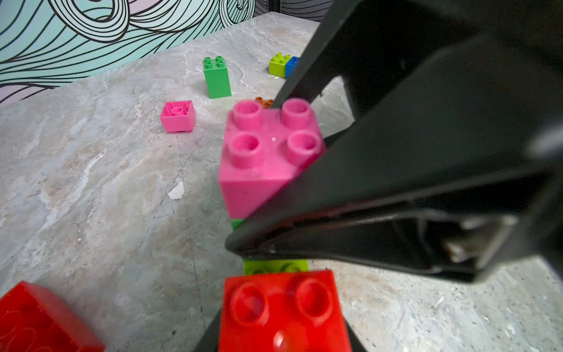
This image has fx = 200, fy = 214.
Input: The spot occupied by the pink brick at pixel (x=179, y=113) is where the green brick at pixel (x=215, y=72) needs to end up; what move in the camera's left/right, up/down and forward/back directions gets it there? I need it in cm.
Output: Left: 3.2 cm, down: 6.6 cm and back: 4.0 cm
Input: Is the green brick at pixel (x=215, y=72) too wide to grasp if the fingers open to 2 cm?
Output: Yes
